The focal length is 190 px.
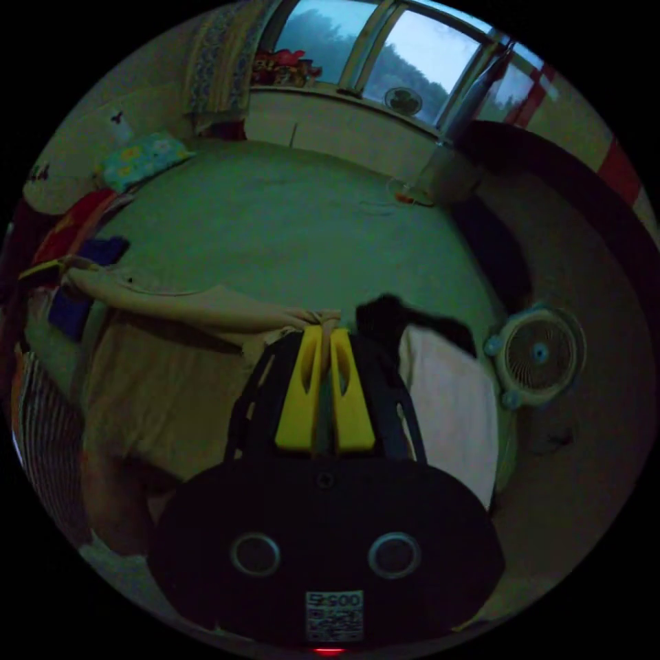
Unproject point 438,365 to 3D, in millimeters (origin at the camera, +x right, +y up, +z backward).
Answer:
(178, -49, -278)

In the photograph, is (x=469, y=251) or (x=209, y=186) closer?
(x=209, y=186)

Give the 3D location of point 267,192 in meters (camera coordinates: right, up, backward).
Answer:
(-0.293, 0.696, -0.779)

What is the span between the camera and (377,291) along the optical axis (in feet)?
2.052

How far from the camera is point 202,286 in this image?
1.580ft

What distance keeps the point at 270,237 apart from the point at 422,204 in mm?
1323

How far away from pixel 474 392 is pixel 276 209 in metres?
0.917

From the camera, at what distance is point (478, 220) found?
111.3 centimetres

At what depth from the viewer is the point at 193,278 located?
48.4cm

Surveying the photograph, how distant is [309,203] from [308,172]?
1.638 feet

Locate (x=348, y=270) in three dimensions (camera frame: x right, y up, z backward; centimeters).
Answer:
(7.1, 21.8, -63.7)

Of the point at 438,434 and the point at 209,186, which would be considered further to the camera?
the point at 209,186

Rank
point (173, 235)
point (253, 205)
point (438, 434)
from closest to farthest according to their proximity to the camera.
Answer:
point (438, 434) < point (173, 235) < point (253, 205)

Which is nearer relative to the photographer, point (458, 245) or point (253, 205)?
point (253, 205)

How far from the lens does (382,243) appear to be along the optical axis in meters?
0.777

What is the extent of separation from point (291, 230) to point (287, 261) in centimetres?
18.1

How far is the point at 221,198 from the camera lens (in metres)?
0.682

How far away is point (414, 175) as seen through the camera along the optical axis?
1.373 m

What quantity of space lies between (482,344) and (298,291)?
767mm

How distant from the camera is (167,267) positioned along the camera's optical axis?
47.3 centimetres

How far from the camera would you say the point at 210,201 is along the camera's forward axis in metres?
0.660

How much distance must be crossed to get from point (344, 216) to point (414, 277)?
0.431 m

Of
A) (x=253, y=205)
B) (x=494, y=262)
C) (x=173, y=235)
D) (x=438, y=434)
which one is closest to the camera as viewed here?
(x=438, y=434)
